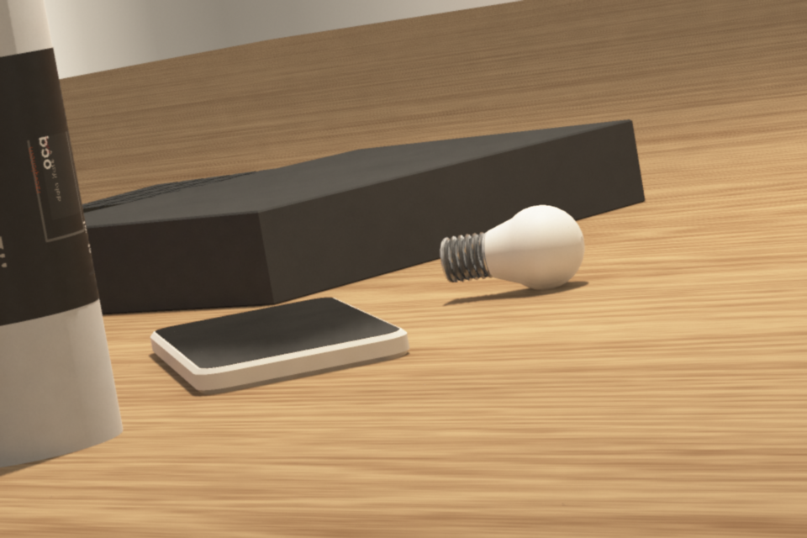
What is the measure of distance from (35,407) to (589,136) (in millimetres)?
482

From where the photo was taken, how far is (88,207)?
1.626 meters

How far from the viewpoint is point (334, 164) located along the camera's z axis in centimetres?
130.3

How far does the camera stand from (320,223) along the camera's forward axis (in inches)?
44.32

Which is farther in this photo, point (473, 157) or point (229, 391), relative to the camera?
point (473, 157)

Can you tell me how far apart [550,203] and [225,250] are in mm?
170

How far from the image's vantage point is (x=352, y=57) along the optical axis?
4.406 m

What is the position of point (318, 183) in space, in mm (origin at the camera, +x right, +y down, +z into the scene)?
(-36, -36, 1195)

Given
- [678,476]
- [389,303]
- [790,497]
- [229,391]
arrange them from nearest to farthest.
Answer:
[790,497], [678,476], [229,391], [389,303]

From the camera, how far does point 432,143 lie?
133.3 centimetres

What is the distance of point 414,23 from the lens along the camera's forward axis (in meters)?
6.314

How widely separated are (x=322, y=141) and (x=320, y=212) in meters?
1.077

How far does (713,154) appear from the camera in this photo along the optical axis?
1.460 m

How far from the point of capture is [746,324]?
837mm

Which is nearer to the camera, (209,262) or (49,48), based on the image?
(49,48)

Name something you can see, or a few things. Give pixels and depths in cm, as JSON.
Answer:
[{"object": "phone", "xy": [276, 344], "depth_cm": 91.6}]

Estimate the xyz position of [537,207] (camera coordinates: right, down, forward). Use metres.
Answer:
(0.047, -0.022, 1.002)
